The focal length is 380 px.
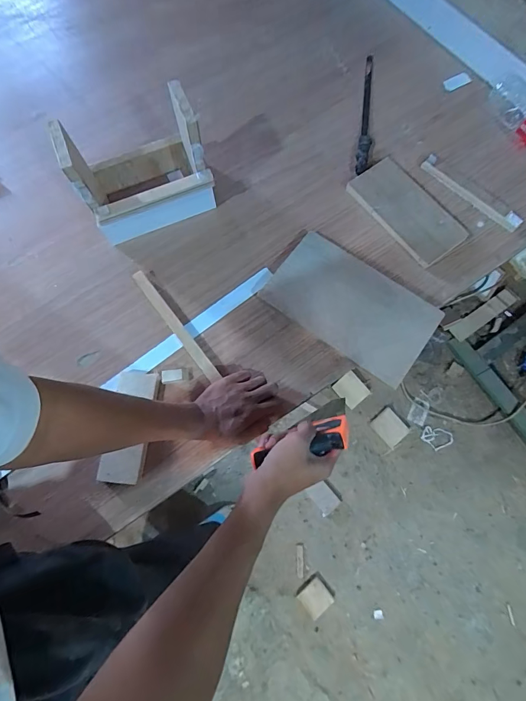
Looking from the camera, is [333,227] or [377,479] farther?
[377,479]

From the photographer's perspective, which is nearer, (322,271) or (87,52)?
(322,271)

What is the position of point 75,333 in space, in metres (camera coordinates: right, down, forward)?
(-0.308, -0.028, 0.621)

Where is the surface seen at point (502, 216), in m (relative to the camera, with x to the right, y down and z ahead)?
(0.409, -0.228, 0.642)

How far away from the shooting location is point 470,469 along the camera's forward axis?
48.40 inches

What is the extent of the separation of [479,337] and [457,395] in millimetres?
219

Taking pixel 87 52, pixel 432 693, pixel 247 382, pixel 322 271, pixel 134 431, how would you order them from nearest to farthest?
pixel 134 431, pixel 247 382, pixel 322 271, pixel 87 52, pixel 432 693

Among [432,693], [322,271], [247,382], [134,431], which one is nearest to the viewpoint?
[134,431]

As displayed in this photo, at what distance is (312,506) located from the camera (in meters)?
1.22

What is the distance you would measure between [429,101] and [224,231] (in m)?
0.49

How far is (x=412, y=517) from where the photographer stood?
3.951ft

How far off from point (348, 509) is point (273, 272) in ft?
2.95

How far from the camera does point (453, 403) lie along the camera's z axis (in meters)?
1.29

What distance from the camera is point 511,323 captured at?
4.311ft

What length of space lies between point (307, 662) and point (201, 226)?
4.016 ft

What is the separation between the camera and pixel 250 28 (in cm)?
82.4

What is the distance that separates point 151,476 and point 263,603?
84.9 cm

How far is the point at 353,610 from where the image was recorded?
1131mm

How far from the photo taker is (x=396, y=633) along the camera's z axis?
1.12 meters

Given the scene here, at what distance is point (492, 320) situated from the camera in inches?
52.15

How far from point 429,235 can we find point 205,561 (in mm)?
593

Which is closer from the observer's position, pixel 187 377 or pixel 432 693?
pixel 187 377

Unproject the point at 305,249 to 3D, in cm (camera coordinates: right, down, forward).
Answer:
(7.1, -17.1, 63.3)
